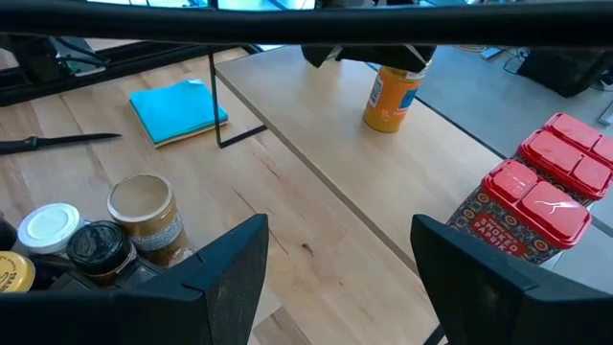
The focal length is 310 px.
Which way should the tan-lidded jar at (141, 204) slide to get closer to the centre of the photo, right or left?
Right.
Measuring x from the photo's centre, increasing to the left, is the tan-lidded jar's horizontal error positive or negative?
Positive.
Trimming one side off the image so that the black lid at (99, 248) is cut out, which side goes, the right or left?
Left.
Which side border of the image, right or left, has more space between it and the black lid?
Right.
